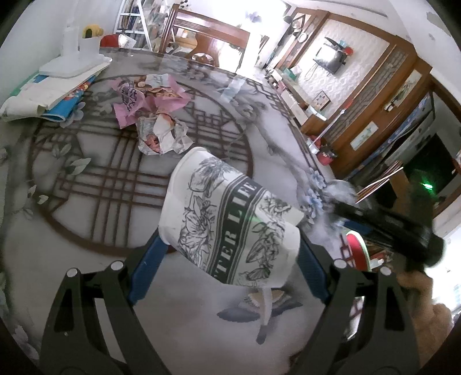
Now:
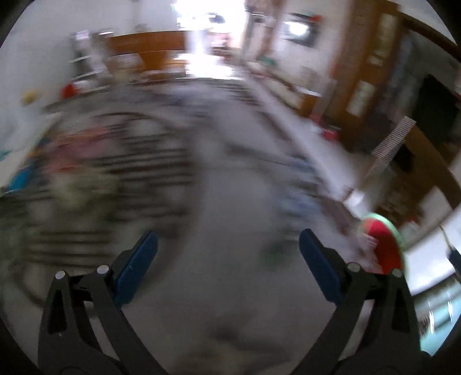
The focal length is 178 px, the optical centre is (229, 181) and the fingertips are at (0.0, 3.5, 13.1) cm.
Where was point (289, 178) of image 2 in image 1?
[310, 182]
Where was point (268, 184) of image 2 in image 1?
[296, 181]
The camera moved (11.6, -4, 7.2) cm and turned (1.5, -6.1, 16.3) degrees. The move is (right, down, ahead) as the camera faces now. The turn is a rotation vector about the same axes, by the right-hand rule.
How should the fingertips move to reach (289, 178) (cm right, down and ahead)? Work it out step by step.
In image 1: (310, 182)
Lens distortion: too large to triangulate
Depth by eye ≈ 28.5 cm
Right of the camera ≈ 10.1 cm
Down from the camera ≈ -0.5 cm
From the fingertips = (right, down, depth) - fingertips = (10.1, -0.5, 28.5) - (0.0, 3.5, 13.1) = (10.1, -4.0, 15.4) cm
Between the fingers? no
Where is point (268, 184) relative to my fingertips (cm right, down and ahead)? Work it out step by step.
In image 1: (296, 181)
Lens distortion: too large to triangulate
Depth by eye ≈ 26.8 cm
Right of the camera = (x - centre x) × depth / focal length = (268 - 229) × 26.8 / 178 = 5.9 cm
Down from the camera = (y - centre y) × depth / focal length = (184 - 181) × 26.8 / 178 = 0.5 cm
From the fingertips = (right, down, depth) - fingertips = (5.9, 0.5, 26.8) - (0.0, 3.5, 13.1) = (5.9, -3.0, 13.7) cm
Between the fingers? no
